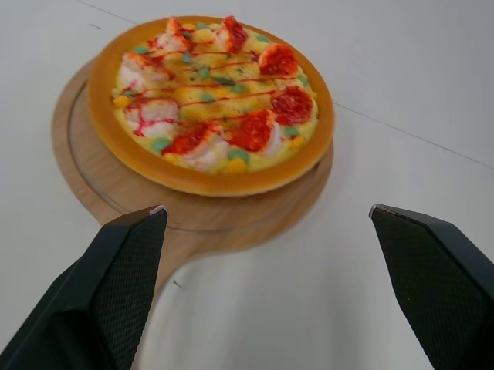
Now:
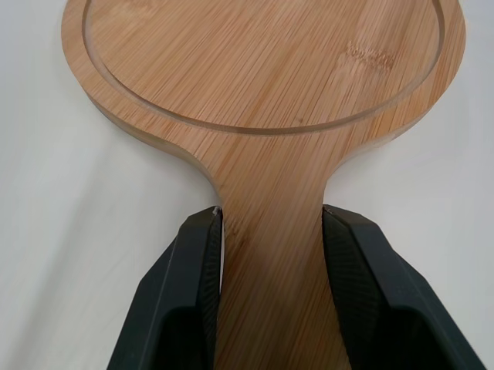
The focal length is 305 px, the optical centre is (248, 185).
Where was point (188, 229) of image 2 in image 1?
on the gripper
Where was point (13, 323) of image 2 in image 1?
out of view
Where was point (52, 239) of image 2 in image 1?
out of view
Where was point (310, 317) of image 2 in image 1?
out of view
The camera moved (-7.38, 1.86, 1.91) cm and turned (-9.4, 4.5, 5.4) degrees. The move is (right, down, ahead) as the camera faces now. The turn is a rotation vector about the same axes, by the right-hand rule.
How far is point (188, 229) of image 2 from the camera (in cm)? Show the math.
Match in image 1: it moves with the camera, so can't triangulate
Depth ~ 7.2 cm
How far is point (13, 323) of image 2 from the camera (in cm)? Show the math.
Match in image 1: out of view, so can't triangulate
Depth ~ 9.7 cm
